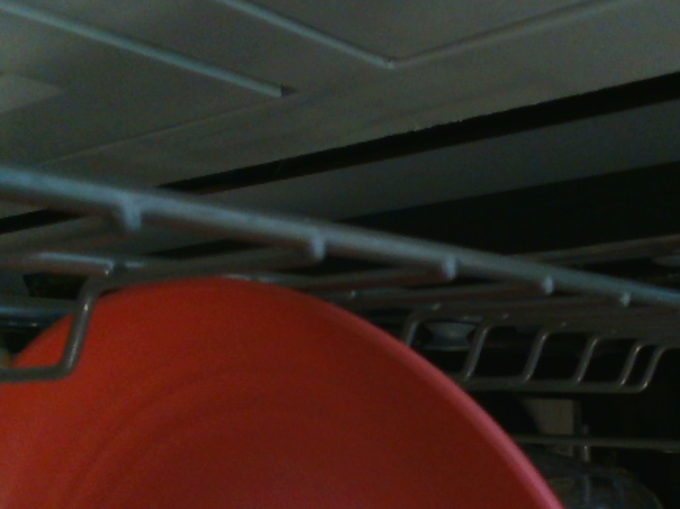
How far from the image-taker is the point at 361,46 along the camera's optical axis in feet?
0.921

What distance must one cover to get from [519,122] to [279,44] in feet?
0.390

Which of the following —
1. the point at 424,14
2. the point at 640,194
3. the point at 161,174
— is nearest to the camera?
the point at 424,14

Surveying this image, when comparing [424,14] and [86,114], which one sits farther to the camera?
[86,114]

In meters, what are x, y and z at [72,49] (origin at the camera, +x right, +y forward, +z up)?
(-0.079, 0.294, 0.061)

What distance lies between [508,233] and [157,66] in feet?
0.484

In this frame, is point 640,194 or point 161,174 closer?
point 640,194

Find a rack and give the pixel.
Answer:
(372, 244)

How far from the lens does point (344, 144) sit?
381 millimetres

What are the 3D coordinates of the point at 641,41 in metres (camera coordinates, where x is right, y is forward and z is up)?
(0.086, 0.268, 0.061)

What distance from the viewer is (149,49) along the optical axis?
0.290 metres

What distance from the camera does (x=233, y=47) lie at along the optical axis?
0.287m

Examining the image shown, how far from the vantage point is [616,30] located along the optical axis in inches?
10.30

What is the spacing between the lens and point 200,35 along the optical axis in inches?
10.96

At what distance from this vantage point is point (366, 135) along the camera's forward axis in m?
0.367

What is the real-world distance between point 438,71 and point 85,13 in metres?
0.104

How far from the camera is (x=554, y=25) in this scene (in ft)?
0.854

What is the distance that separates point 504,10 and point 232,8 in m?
0.073
